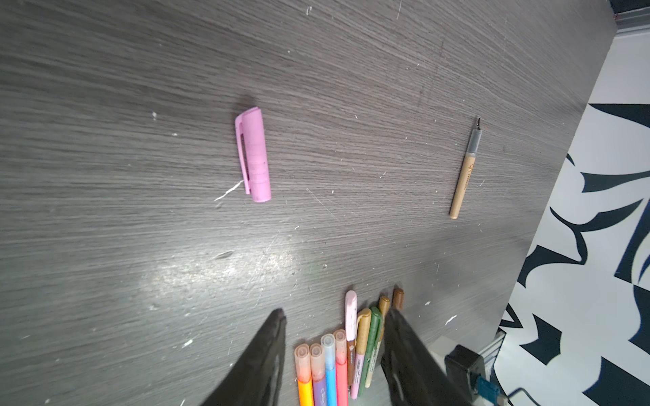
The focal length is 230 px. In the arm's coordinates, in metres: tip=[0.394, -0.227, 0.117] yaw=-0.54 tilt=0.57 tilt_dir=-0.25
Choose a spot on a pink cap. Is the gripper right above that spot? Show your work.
Pink cap: pixel (249, 126)
Going straight down, the gripper lands at: (261, 227)
Gap right in the image ≈ -0.005 m
Gap up in the image ≈ 0.072 m
Image right, in the arm's axes = (cos(yaw), sin(yaw)) = (cos(-0.54), sin(-0.54)) = (0.858, -0.514)
Image up, in the arm's axes = (-sin(yaw), cos(yaw)) = (0.514, 0.858)
Move = gap right × image right + gap up × image up = -0.005 × (0.858, -0.514) + 0.072 × (0.514, 0.858) = (0.033, 0.064) m
Target = tip + move = (0.394, -0.227) + (0.033, 0.064) = (0.427, -0.163) m
Distance to move = √(0.033² + 0.064²) = 0.072 m
Lined up (within 0.02 m)? 0.072 ≥ 0.02, so no
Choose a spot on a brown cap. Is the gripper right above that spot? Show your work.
Brown cap: pixel (398, 293)
Going straight down, the gripper lands at: (261, 227)
Gap right in the image ≈ 0.162 m
Gap up in the image ≈ -0.129 m
Image right, in the arm's axes = (cos(yaw), sin(yaw)) = (cos(-0.54), sin(-0.54)) = (0.858, -0.514)
Image up, in the arm's axes = (-sin(yaw), cos(yaw)) = (0.514, 0.858)
Move = gap right × image right + gap up × image up = 0.162 × (0.858, -0.514) + (-0.129) × (0.514, 0.858) = (0.073, -0.194) m
Target = tip + move = (0.394, -0.227) + (0.073, -0.194) = (0.467, -0.421) m
Distance to move = √(0.073² + (-0.194)²) = 0.207 m
Lined up (within 0.02 m)? 0.207 ≥ 0.02, so no
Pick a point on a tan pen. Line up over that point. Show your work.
Tan pen: pixel (472, 147)
Going straight down, the gripper lands at: (261, 227)
Gap right in the image ≈ 0.263 m
Gap up in the image ≈ 0.041 m
Image right, in the arm's axes = (cos(yaw), sin(yaw)) = (cos(-0.54), sin(-0.54)) = (0.858, -0.514)
Image up, in the arm's axes = (-sin(yaw), cos(yaw)) = (0.514, 0.858)
Move = gap right × image right + gap up × image up = 0.263 × (0.858, -0.514) + 0.041 × (0.514, 0.858) = (0.247, -0.100) m
Target = tip + move = (0.394, -0.227) + (0.247, -0.100) = (0.641, -0.327) m
Distance to move = √(0.247² + (-0.100)²) = 0.266 m
Lined up to begin with (within 0.02 m)? 0.266 ≥ 0.02, so no
